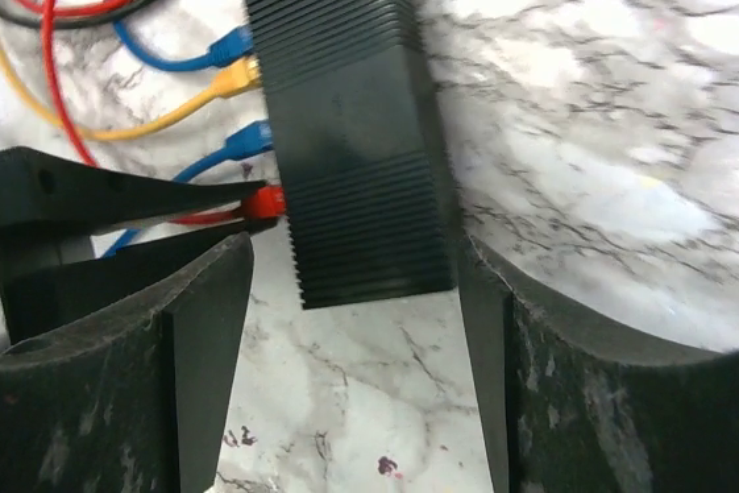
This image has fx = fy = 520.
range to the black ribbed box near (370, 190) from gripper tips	5.4 centimetres.
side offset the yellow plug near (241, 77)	5.3 centimetres left.
